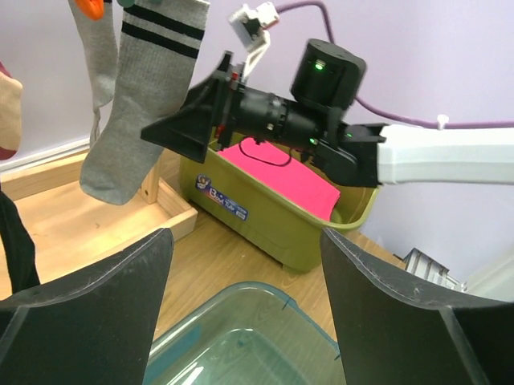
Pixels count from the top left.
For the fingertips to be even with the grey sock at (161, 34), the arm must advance 24.8 cm.
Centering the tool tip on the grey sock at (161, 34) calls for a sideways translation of 9.2 cm left.
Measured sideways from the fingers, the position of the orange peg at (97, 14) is 9.8 cm left.
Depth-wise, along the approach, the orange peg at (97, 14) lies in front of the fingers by 13.9 cm.
